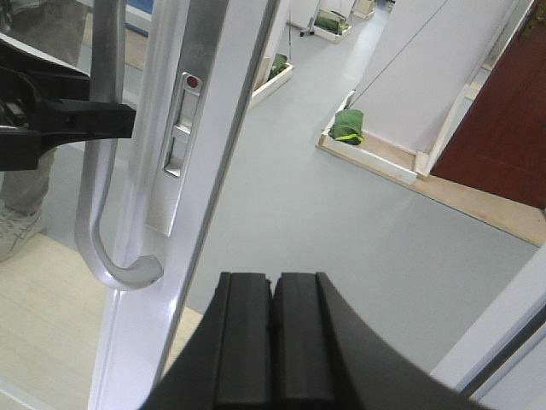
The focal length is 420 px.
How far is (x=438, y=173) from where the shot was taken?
2784 millimetres

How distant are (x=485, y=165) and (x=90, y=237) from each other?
2.84 metres

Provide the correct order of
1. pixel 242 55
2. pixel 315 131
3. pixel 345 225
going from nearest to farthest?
pixel 242 55
pixel 345 225
pixel 315 131

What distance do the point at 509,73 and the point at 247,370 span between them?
2814 millimetres

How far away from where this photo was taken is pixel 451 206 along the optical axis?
2520mm

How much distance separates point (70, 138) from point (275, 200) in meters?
1.75

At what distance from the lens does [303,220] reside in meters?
1.96

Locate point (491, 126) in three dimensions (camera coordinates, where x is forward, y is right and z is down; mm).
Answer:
(2605, 1374, -387)

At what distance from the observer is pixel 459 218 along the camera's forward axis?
7.982 feet

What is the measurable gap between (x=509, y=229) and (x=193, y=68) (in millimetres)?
2649

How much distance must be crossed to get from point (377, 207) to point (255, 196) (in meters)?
0.70

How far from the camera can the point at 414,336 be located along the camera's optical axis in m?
1.56

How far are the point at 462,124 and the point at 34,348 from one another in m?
2.49

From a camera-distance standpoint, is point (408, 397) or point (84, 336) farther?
point (84, 336)

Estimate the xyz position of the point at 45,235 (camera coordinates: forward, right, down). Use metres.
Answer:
(1.408, -0.733, 0.150)

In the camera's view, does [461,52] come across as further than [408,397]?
Yes

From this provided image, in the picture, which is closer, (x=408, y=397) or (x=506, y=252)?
(x=408, y=397)

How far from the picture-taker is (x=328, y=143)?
2.62 meters

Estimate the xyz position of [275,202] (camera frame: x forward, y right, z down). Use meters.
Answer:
(2.001, 0.032, 0.061)

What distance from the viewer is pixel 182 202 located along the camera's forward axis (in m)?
0.38

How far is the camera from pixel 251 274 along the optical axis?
111 mm

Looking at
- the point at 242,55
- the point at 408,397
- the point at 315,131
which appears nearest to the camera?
the point at 408,397

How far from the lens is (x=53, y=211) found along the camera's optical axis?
1.51 m
